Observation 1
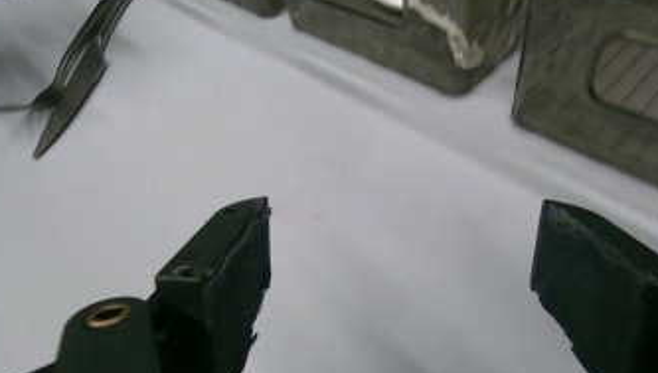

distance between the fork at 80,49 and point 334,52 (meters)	0.210
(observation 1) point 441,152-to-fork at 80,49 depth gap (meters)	0.142
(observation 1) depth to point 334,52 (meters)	0.281
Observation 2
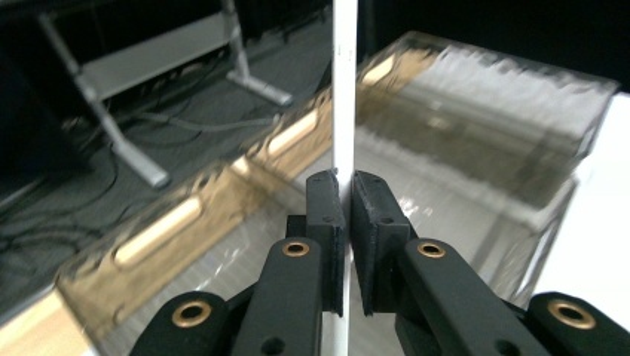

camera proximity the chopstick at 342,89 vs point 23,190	chopstick at 342,89
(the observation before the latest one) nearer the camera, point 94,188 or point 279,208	point 279,208
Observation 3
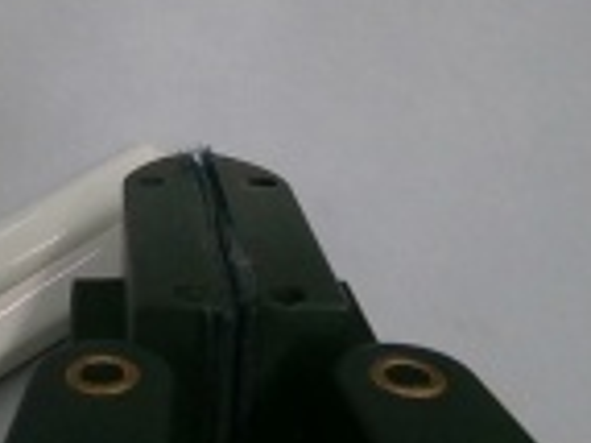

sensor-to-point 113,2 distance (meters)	0.131
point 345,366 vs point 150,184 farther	point 150,184
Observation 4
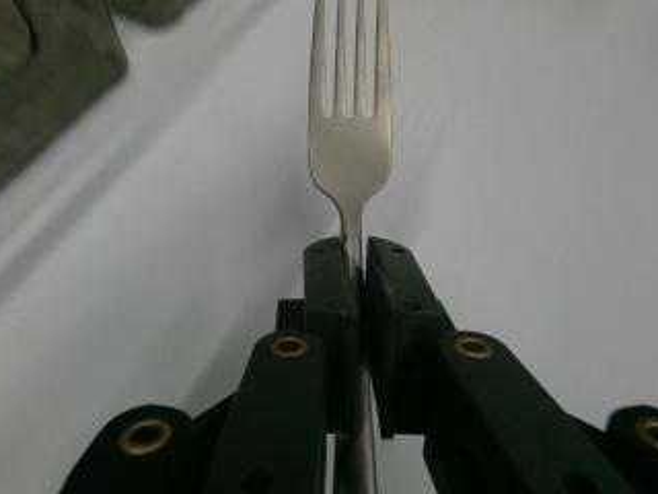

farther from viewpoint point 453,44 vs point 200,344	point 453,44
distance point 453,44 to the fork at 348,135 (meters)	0.110
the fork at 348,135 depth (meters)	0.127
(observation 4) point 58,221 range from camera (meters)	0.152
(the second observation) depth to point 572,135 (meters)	0.403
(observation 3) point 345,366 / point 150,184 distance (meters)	0.032
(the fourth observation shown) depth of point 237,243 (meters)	0.151
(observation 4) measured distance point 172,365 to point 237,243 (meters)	0.044
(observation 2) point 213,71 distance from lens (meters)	1.953
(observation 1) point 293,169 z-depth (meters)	0.221
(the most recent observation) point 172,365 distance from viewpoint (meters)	0.131
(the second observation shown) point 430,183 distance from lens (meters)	0.366
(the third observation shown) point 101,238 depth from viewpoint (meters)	0.115
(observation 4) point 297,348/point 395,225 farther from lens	point 395,225
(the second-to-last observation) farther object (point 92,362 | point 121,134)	point 121,134
